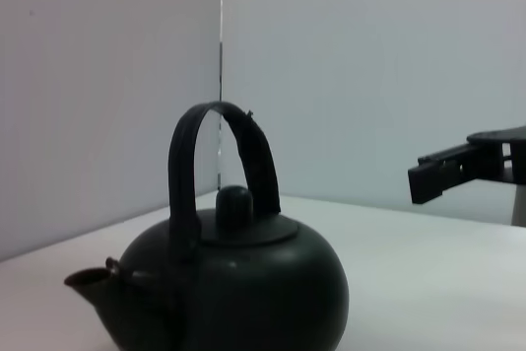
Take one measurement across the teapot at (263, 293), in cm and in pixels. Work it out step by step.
Physical size ≈ 12.0 cm
Opposite edges: (161, 221), (336, 346)
Apparent size = √((336 - 161)² + (346 - 221)²) = 215 px
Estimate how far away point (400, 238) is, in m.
0.650
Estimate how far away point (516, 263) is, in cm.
58.0
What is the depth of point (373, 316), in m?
0.443
